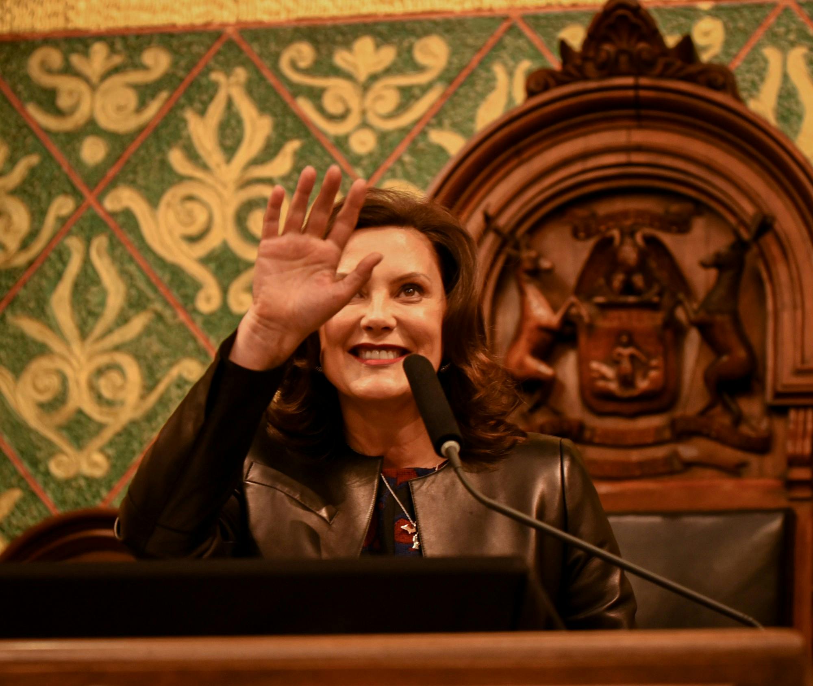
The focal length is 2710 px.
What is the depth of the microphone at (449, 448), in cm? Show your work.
Edge pixels: (408, 357), (750, 627)
Physical size across the view ≈ 41.4 cm
Apparent size = sqrt((750 - 408)^2 + (627 - 357)^2) = 436 px
Depth = focal length * physical size / apparent size = 2710 * 41.4 / 436 = 257.3 cm
